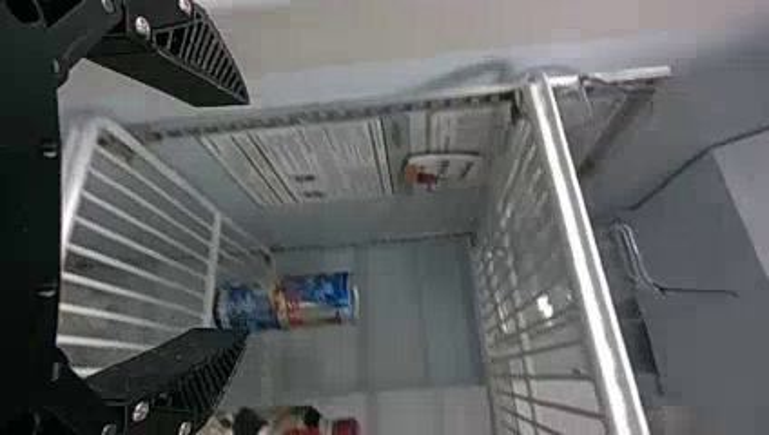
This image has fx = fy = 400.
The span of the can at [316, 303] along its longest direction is 74 millimetres.
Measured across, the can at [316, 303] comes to 47 millimetres.
